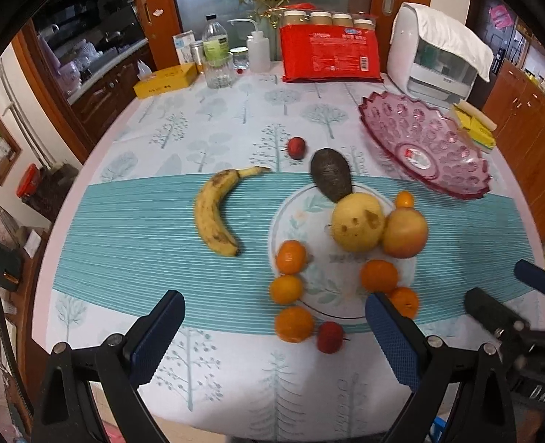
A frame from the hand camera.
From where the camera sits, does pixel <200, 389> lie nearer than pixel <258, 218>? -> Yes
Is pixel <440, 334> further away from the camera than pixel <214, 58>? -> No
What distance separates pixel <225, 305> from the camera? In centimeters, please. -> 24.4
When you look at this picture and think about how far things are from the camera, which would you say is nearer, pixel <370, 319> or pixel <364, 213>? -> pixel <370, 319>
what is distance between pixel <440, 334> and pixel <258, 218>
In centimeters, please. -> 29.9
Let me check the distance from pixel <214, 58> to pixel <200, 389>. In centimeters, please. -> 74.2
